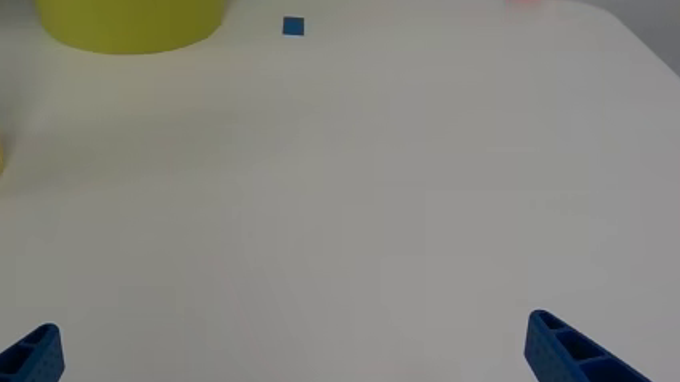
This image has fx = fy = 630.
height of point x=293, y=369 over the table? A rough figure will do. Around 0 mm.
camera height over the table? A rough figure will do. Around 234 mm.
